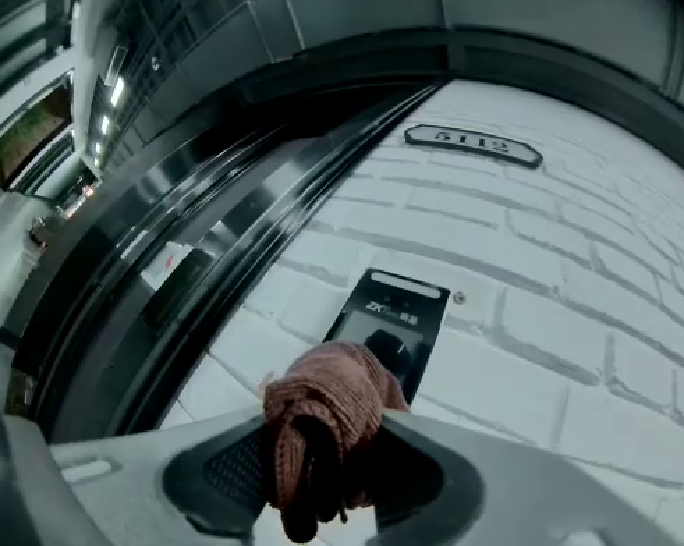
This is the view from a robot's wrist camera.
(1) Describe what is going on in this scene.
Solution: A gripper is holding a bunched-up reddish-brown cloth in front of a black wall-mounted device. The wall is white brick with a number plate reading 5112, and there is a dark door frame to the left. Beyond it, a corridor with ceiling lights stretches into the background.
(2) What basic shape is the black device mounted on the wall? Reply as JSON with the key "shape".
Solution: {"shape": "rectangle"}
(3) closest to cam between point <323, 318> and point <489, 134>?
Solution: Point <323, 318>.
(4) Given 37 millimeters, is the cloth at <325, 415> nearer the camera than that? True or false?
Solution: False.
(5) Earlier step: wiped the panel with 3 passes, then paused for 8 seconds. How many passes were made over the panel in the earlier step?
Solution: 3 passes
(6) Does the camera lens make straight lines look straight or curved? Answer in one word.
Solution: Curved
